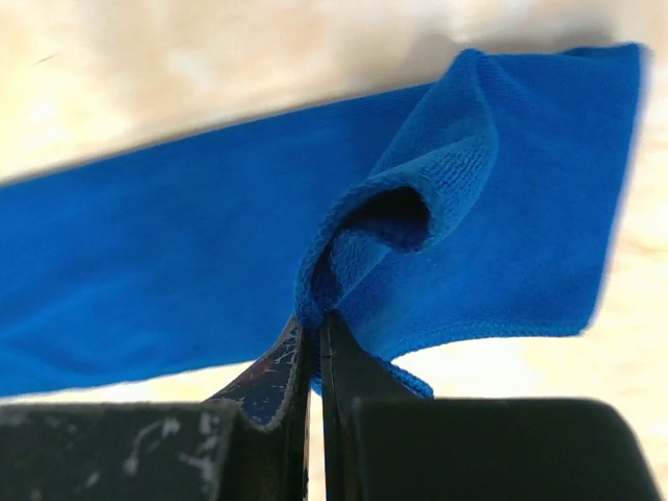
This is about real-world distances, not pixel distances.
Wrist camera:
Give an estimate of the distance between the point at (643, 388) and the point at (88, 109). Reply in plain English.
=> It comes to 371 mm.
Which sits closer to the camera, the point at (643, 388) or the point at (88, 109), in this frame? Reply in plain English.
=> It's the point at (88, 109).
What is the true 3D distance from the point at (442, 335) to the point at (246, 364)? Reply in plain English.
=> The distance is about 131 mm.
Depth of the point at (542, 371) minus depth of the point at (63, 21)? Reply in plain English.
=> It's 80 mm deeper.
Is the distance from the camera to the point at (358, 94) smaller than the distance from the camera to the point at (246, 364)? Answer yes or no.
=> yes
For this image, determine the depth of the point at (442, 335). Reply in plain English.
=> 263 mm from the camera.
Tell me how far it is between the point at (542, 371) and the point at (63, 21). Reply in plain English.
=> Approximately 331 mm.
